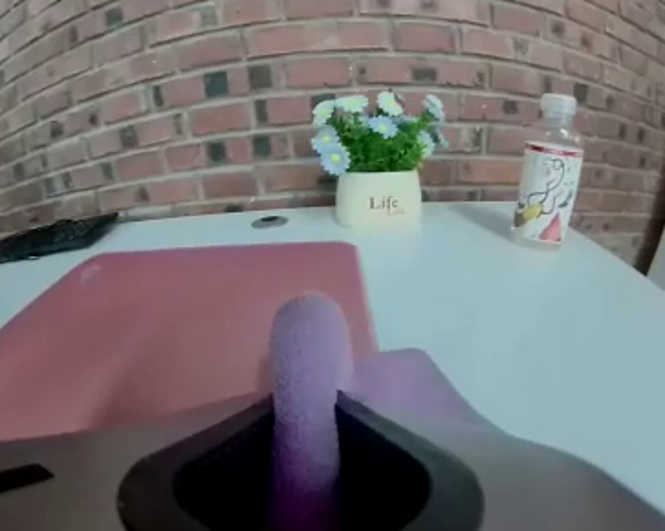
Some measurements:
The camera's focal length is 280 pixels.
In the comparison between the flower pot located at (378, 198) and the cloth located at (310, 381), the closer to the camera is the cloth.
In the comparison between pixel (65, 220) and the bottle located at (546, 173), the closer to the camera is the bottle located at (546, 173).
In the comparison between pixel (246, 167) and pixel (381, 273), the closer to the camera is pixel (381, 273).
In the comparison between pixel (429, 275) and pixel (156, 321), the closer to the camera is pixel (156, 321).
